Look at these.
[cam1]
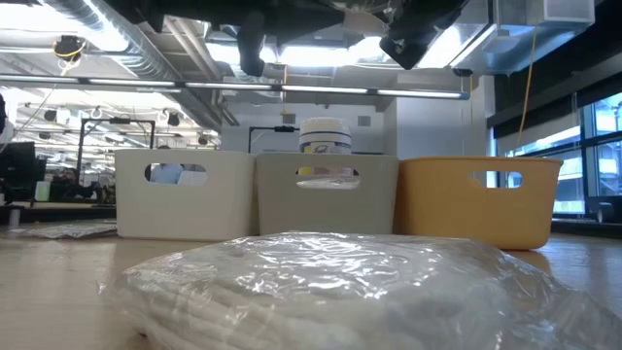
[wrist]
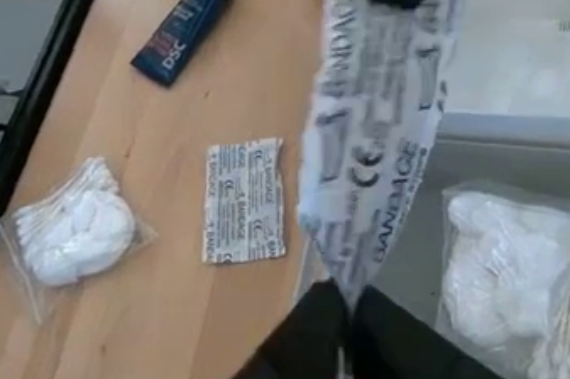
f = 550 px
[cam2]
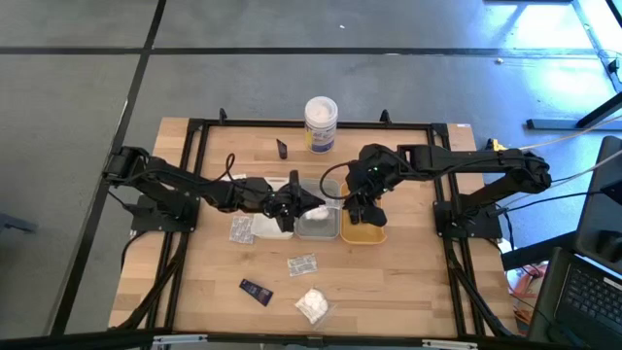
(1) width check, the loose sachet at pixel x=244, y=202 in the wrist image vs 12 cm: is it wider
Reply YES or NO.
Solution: NO
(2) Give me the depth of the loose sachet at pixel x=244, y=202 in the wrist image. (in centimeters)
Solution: Approximately 37.7 cm
